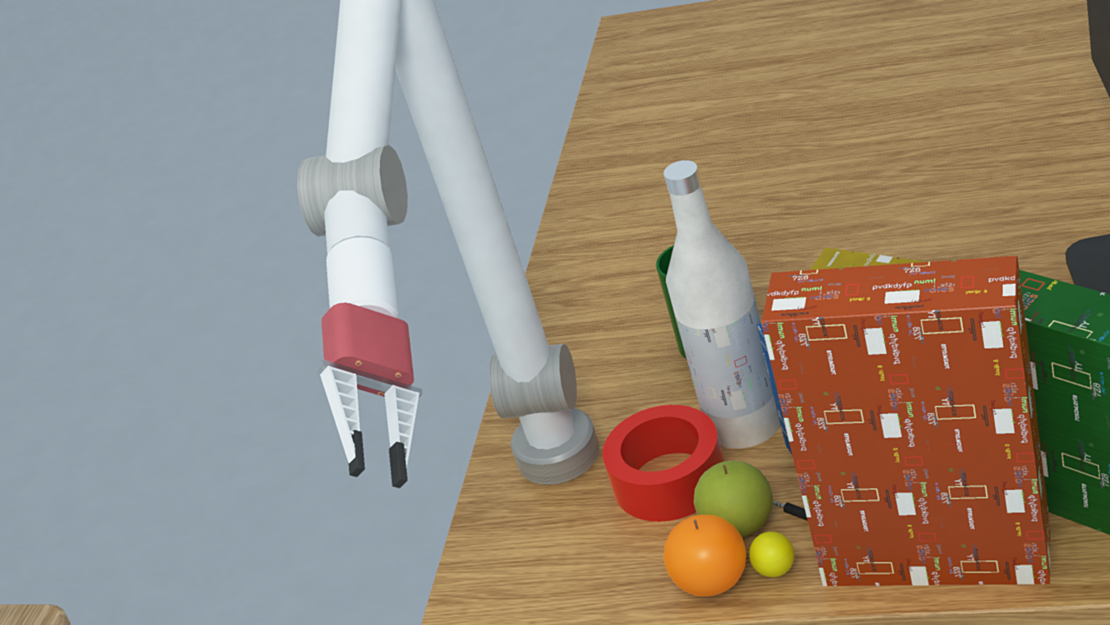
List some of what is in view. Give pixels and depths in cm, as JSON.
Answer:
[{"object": "box", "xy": [912, 421], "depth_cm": 136.2}]

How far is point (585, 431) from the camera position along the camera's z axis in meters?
1.697

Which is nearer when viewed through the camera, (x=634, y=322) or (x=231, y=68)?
(x=634, y=322)

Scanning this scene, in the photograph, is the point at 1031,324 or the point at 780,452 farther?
the point at 780,452

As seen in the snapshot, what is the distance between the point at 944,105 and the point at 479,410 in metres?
1.468

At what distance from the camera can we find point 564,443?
169.0cm

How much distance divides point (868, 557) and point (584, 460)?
0.331 meters

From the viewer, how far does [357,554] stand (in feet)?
10.115

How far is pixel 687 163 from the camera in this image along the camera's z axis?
153.2 centimetres

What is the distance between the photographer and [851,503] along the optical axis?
4.703ft

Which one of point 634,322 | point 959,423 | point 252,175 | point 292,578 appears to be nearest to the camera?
point 959,423

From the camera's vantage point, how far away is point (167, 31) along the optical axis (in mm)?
5127

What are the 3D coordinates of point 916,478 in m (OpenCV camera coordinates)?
(0.293, 0.135, 1.400)

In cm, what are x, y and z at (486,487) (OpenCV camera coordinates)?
(-6.8, 17.4, 172.2)

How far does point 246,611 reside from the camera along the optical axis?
9.970 ft

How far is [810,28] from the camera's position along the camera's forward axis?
2285 mm

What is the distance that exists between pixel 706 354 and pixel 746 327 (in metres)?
0.045

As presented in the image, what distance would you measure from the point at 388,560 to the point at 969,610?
1.740 metres
